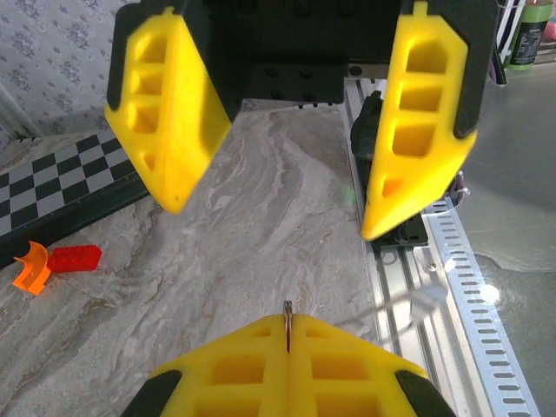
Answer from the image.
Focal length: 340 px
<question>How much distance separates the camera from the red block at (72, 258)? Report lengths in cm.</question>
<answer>47.5 cm</answer>
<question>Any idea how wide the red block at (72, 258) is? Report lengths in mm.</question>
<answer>34 mm</answer>
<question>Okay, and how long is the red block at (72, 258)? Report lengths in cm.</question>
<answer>7.2 cm</answer>
